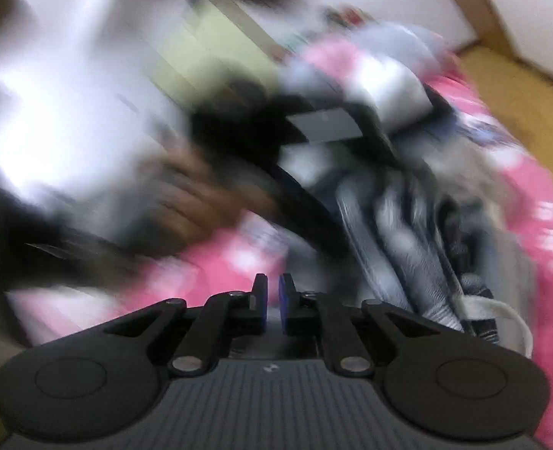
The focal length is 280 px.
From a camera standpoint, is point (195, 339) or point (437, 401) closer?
point (437, 401)

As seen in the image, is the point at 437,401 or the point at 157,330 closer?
the point at 437,401

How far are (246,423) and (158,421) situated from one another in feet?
0.05

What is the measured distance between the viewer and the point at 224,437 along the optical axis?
0.04 m

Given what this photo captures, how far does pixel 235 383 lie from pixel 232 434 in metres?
0.01

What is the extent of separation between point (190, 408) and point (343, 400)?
0.096 feet

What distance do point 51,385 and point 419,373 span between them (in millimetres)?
81

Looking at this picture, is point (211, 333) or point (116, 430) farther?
point (211, 333)

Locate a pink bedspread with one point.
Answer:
(533, 214)

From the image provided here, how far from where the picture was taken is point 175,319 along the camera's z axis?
7.8cm

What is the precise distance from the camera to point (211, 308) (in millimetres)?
83

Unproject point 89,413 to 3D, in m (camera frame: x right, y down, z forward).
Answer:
(-0.036, 0.037, 0.038)

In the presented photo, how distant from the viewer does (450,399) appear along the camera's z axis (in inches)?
1.70

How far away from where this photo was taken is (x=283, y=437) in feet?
0.13

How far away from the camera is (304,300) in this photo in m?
0.10

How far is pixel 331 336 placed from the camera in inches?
2.72

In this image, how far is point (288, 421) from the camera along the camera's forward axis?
43mm

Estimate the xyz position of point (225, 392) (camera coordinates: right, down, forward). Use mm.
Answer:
(-10, 33, 49)

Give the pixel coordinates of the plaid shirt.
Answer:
(411, 245)
